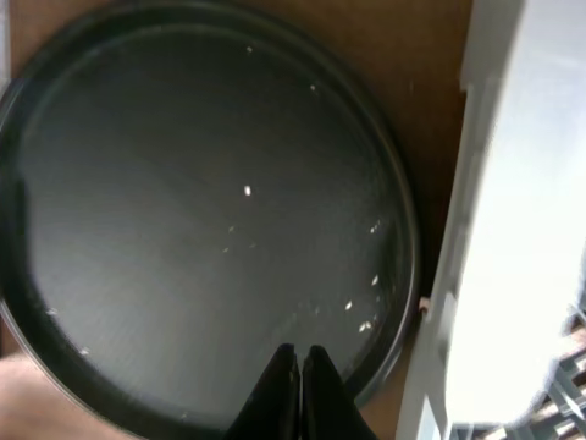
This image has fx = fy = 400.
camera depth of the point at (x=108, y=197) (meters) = 0.327
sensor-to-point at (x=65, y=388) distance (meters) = 0.354
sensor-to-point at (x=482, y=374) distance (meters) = 0.192
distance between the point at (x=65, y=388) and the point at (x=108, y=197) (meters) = 0.179
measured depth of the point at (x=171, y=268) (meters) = 0.328
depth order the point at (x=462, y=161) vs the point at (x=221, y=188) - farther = point at (x=221, y=188)
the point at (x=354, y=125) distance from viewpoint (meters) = 0.274
